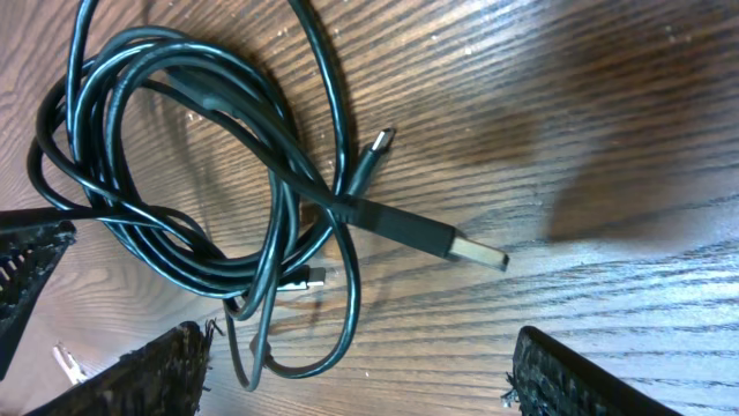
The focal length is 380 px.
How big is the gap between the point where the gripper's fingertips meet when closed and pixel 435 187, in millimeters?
55

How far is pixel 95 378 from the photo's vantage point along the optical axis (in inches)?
2.55

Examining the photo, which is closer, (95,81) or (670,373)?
(670,373)

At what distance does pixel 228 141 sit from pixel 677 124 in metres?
0.157

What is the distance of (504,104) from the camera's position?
10.1cm

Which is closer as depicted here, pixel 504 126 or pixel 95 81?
pixel 504 126

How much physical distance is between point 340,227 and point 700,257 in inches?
4.20

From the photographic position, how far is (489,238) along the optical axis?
12.1 centimetres

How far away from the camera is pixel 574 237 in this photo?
0.107 m

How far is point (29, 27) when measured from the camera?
215 millimetres

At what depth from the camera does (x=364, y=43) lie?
0.114 m

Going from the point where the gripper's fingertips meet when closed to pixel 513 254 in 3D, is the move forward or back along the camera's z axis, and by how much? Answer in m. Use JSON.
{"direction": "forward", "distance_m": 0.025}

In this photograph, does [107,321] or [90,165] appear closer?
[90,165]

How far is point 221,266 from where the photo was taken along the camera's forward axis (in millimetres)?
169

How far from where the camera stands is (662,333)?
0.106 meters

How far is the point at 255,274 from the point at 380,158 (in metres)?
0.071

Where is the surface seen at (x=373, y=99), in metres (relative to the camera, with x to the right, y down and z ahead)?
(0.002, -0.034, 0.121)

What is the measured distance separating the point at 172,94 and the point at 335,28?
8.4cm

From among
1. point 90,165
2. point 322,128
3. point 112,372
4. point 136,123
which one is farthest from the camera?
point 136,123

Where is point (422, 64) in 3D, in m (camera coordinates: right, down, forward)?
(0.016, -0.041, 0.108)

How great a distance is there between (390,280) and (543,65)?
9.5 cm

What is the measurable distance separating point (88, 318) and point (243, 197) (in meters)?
0.428

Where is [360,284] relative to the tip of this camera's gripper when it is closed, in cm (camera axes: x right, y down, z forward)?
(-0.2, -0.3, 5.6)

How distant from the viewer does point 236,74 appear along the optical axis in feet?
0.436

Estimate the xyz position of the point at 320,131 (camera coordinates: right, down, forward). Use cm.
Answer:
(-1.7, -2.7, 13.8)

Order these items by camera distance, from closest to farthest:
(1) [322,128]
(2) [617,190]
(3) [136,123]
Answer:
1. (2) [617,190]
2. (1) [322,128]
3. (3) [136,123]

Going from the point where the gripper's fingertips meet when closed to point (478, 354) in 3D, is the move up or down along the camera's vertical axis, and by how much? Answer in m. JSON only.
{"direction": "down", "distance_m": 0.023}
